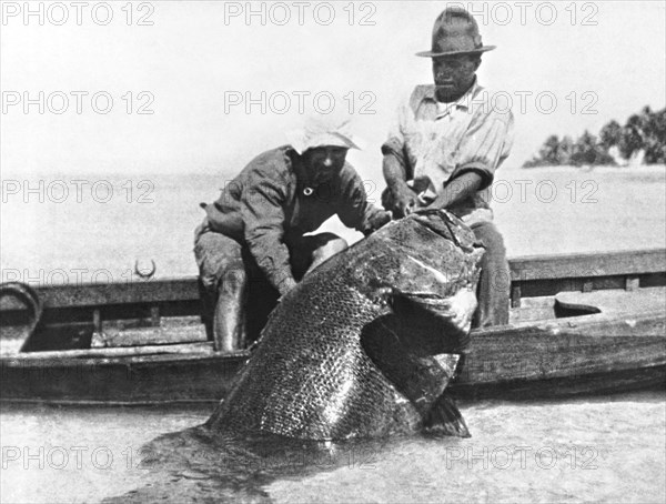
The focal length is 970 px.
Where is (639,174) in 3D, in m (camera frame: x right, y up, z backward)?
(7.49, 1.88, -23.77)

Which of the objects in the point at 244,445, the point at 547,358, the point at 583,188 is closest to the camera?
the point at 244,445

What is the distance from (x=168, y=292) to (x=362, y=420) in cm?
269

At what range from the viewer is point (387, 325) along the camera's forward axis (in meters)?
5.42

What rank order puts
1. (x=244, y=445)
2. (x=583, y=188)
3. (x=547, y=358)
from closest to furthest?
(x=244, y=445) → (x=547, y=358) → (x=583, y=188)

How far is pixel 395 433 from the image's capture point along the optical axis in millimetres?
5477

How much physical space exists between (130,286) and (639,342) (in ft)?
12.3

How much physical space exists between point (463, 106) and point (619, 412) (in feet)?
7.72

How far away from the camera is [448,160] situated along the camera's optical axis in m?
6.78

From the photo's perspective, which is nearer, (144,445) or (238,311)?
(144,445)

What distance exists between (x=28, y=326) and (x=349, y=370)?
124 inches

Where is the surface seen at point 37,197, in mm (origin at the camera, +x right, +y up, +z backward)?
(-6820, 1267, -22438)

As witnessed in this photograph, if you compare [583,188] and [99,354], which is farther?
[583,188]

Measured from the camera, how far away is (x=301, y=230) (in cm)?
711

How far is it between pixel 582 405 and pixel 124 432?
2.92 metres

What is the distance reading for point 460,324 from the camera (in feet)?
17.6

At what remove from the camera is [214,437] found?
211 inches

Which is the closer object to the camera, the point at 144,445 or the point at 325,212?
the point at 144,445

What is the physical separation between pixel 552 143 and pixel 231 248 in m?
20.5

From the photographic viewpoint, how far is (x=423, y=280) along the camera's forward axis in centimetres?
539

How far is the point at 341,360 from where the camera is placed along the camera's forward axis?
5328mm

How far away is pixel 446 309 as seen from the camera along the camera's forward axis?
17.3 ft

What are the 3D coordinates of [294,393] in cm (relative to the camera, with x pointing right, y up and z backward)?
(-21, -77, -529)
